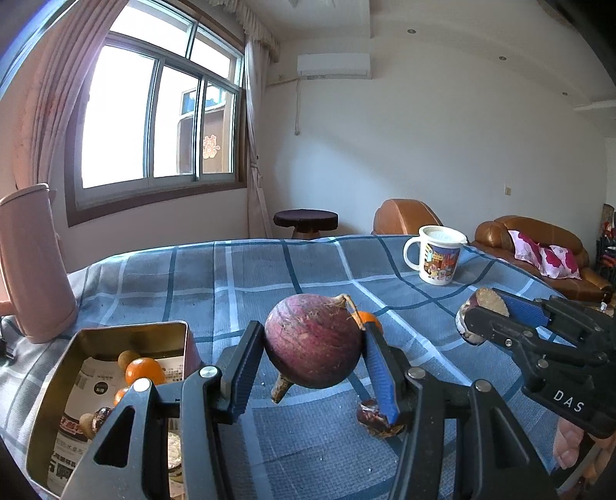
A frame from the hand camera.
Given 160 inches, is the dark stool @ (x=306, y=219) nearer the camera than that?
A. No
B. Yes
B.
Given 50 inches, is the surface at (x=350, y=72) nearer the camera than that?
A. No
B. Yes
A.
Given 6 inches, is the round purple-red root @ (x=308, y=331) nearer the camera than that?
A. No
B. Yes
B.
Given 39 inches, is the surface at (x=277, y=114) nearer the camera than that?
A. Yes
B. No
B.
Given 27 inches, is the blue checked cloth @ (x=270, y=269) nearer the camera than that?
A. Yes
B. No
A.
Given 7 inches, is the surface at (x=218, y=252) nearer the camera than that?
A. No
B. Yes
A.
